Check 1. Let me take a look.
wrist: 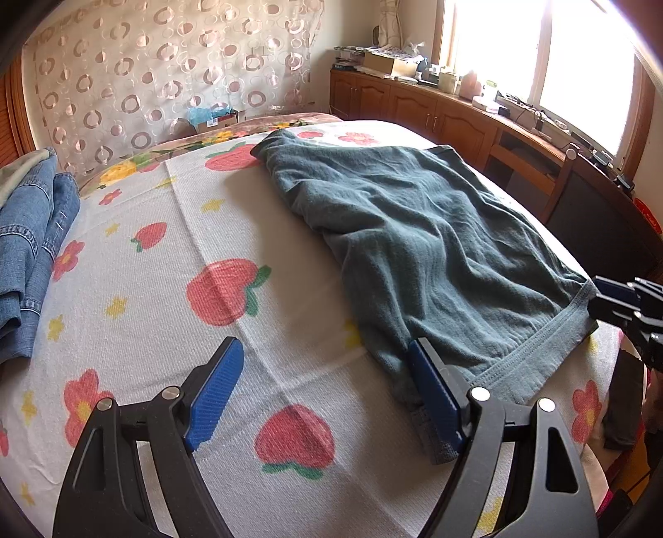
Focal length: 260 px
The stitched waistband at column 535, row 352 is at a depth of twelve centimetres.
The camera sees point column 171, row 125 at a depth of one hundred forty centimetres.
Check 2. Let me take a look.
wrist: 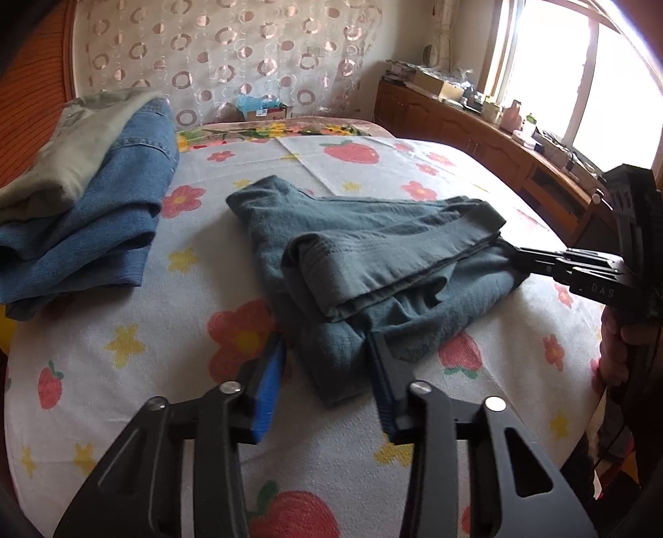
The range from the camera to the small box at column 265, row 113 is one hundred fifty-one centimetres.
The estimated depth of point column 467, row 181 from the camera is thirty-one centimetres.
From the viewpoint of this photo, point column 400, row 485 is nine centimetres away.
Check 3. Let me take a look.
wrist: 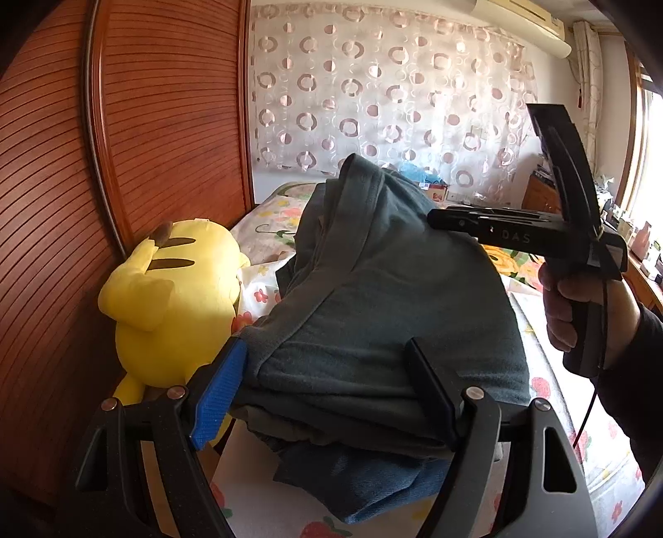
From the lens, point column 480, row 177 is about one hundred sixty-eight centimetres away.
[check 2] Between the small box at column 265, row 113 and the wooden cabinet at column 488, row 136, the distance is one hundred forty-eight centimetres.
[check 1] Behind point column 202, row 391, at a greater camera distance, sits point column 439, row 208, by eleven centimetres.
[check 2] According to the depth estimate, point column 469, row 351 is fourteen centimetres from the camera.
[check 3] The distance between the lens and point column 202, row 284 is forty-two centimetres.
